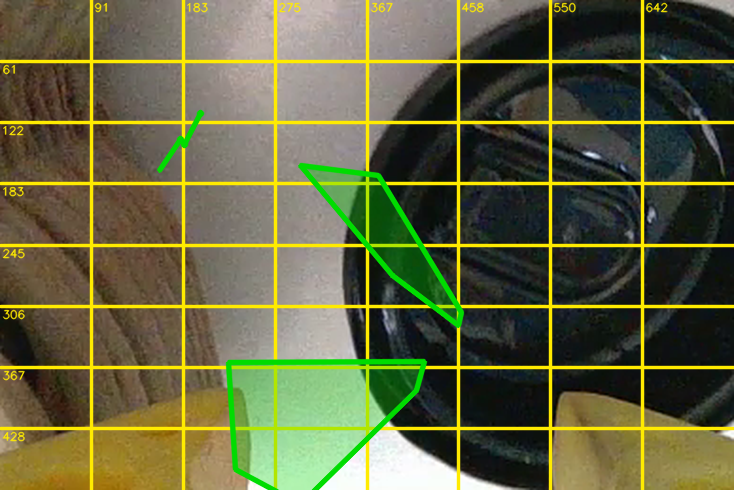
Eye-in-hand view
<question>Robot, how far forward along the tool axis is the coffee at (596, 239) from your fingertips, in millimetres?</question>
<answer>About 60 millimeters, forward only.</answer>
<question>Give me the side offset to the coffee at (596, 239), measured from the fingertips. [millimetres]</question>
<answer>It's 39 millimeters to the right.</answer>
